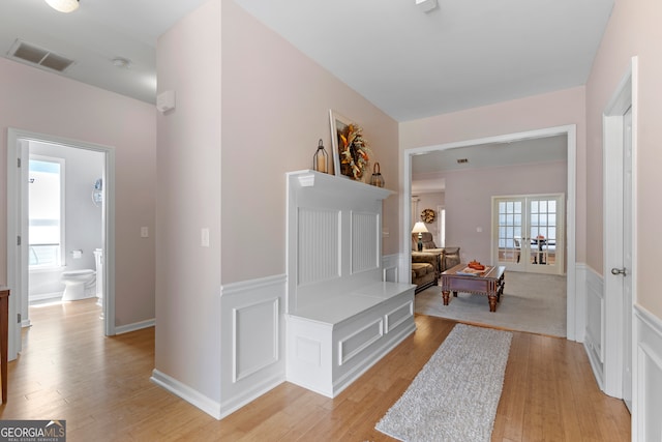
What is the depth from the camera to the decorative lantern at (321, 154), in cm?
284.4
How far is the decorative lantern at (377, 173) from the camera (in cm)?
379.1
